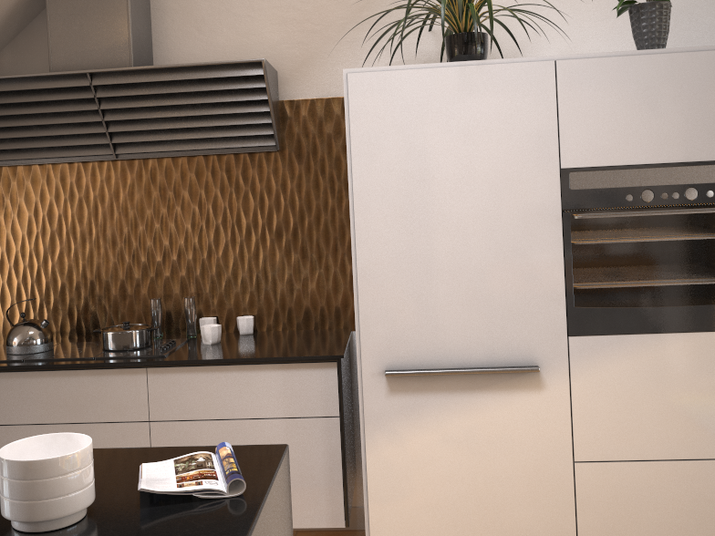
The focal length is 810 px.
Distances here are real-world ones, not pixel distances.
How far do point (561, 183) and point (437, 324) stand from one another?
67 centimetres

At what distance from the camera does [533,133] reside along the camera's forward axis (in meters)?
2.87

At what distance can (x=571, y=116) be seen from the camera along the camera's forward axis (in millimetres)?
2863

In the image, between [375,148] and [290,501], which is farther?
[375,148]

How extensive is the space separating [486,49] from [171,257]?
1.71 meters

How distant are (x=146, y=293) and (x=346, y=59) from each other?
4.71ft

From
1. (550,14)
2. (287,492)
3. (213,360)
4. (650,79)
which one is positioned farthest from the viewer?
(550,14)

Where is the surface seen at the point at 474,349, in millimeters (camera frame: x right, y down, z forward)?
(420, 291, 2954)

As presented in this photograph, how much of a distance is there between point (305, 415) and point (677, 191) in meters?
1.60

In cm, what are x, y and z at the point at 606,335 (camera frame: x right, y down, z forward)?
(88, 23, 293)

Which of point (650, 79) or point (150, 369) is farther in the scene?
point (150, 369)

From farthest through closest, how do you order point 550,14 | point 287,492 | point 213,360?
point 550,14, point 213,360, point 287,492

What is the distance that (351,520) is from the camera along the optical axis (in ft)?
12.6

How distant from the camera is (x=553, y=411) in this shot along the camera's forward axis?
2.96 meters

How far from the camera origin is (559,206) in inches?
114

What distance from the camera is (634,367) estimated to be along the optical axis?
9.62ft

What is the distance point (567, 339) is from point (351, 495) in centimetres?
114

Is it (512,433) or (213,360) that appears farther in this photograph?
(213,360)

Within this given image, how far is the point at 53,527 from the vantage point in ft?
5.20

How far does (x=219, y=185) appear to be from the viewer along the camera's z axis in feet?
12.2

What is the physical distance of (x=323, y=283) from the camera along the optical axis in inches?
148

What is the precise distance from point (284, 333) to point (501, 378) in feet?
3.72

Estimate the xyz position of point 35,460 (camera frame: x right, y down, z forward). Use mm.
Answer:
(-616, 368, 1549)
